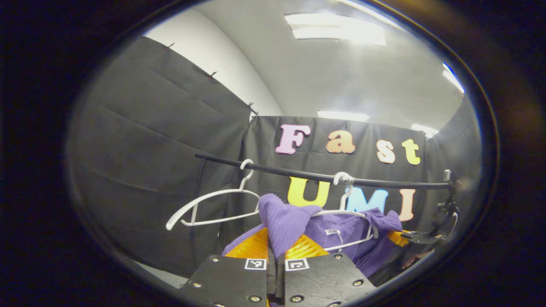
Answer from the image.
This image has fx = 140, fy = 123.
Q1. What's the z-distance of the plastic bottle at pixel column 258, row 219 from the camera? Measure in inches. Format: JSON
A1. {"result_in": null}

Q2. I'd like to know the distance between the spot at pixel column 228, row 98 and the spot at pixel column 160, row 129. Measure in inches. Format: JSON
A2. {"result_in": 31.1}

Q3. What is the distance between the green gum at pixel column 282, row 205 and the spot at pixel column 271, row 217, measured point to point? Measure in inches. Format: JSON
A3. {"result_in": null}

Q4. Which of the black rail at pixel column 298, row 172 or the spot at pixel column 371, row 173 is the shorter distance from the camera? Format: JSON
A4. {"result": "black rail at pixel column 298, row 172"}

Q5. whether the spot at pixel column 336, row 100 is farther from the viewer than the purple garment at pixel column 285, row 221
Format: JSON
A5. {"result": true}

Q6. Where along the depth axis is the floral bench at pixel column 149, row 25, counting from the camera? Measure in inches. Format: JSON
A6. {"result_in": null}

